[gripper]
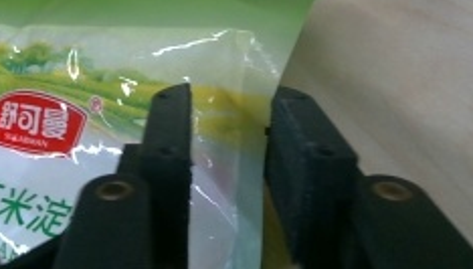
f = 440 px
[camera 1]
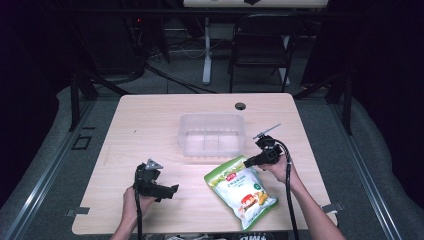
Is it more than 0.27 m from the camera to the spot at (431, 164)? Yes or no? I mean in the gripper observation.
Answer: no
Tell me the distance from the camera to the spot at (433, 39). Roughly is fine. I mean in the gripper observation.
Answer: roughly 0.13 m
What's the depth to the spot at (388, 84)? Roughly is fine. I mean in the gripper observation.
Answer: roughly 0.13 m
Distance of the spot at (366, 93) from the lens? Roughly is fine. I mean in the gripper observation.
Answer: roughly 0.13 m
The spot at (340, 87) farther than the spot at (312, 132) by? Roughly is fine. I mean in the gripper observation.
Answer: roughly 0.05 m
